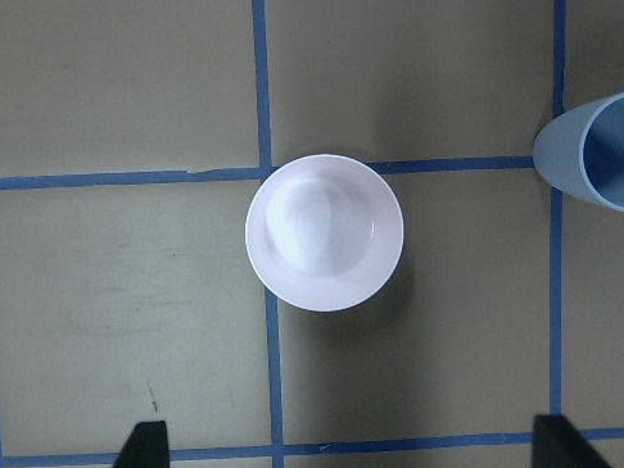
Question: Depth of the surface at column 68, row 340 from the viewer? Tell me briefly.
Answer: Maybe 49.6 cm.

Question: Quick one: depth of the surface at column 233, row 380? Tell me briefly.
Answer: The camera is 50.6 cm from the surface at column 233, row 380.

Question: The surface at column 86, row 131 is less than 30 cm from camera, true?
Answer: no

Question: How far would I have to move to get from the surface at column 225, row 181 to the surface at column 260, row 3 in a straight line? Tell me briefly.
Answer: It comes to 14.4 cm.

